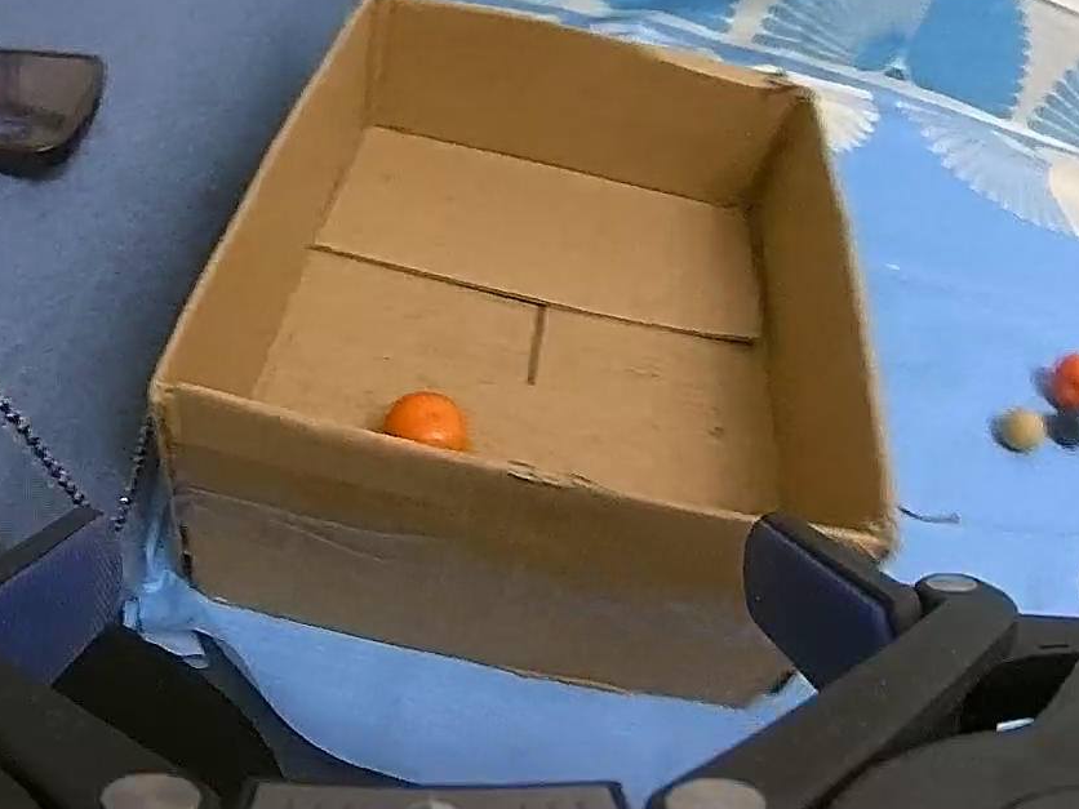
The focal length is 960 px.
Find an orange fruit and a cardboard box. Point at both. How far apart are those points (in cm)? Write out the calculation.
Orange fruit: pixel (434, 413), depth: about 42.4 cm
Cardboard box: pixel (591, 238), depth: about 57.9 cm
Gap across the image: about 12.8 cm
Depth gap = 57.9 - 42.4 = 15.5 cm
Straight-line distance = sqrt(gap across the image^2 + depth gap^2) = sqrt(12.8^2 + 15.5^2) = 20.1 cm
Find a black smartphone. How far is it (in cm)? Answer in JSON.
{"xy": [3, 110], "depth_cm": 37.4}
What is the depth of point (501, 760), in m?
0.369
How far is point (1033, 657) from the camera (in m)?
0.080
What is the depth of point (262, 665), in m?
0.387
